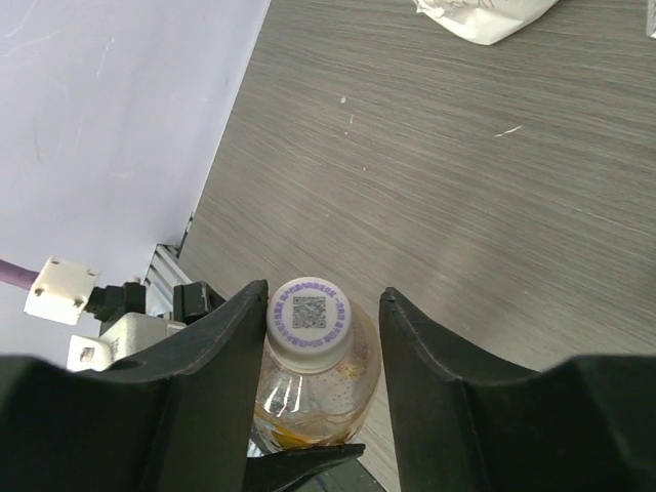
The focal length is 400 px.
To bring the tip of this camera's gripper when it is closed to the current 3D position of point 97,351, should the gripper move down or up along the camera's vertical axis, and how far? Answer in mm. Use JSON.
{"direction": "down", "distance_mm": 19}

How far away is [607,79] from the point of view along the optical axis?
318mm

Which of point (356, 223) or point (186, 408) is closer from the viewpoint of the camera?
point (186, 408)

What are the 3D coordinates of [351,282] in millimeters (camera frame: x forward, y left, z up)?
(460, -25, -42)

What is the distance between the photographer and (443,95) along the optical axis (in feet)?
1.331

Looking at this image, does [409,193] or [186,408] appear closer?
[186,408]

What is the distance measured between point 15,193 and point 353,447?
1.919ft

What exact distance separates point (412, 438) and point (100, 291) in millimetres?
127

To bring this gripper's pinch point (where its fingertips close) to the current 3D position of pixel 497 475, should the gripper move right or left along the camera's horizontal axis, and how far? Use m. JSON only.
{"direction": "right", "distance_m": 0.025}

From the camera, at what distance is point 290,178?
534 millimetres

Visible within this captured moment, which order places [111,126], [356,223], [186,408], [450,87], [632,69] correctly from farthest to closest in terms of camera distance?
[111,126]
[356,223]
[450,87]
[632,69]
[186,408]

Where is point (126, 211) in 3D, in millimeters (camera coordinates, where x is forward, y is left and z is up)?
(672, 342, 57)

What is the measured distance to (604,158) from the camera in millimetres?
315

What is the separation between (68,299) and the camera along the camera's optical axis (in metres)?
0.143

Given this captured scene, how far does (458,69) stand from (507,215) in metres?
0.157

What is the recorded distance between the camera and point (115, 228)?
2.206ft

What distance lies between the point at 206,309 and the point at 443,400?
0.547 feet

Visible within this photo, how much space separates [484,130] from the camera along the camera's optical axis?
1.238 ft

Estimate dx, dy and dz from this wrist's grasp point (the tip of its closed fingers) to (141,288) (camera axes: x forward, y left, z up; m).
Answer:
(0.011, 0.072, 0.001)

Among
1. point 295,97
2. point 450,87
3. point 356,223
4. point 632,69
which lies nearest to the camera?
point 632,69

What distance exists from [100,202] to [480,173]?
0.571m

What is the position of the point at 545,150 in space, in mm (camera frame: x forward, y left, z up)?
(342, -186, 82)

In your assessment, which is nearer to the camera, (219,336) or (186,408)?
(186,408)

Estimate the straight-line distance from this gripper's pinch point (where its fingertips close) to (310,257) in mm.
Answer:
354

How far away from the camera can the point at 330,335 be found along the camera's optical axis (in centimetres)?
13.4

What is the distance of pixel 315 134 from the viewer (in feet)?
1.684

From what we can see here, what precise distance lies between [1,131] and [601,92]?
67.3cm
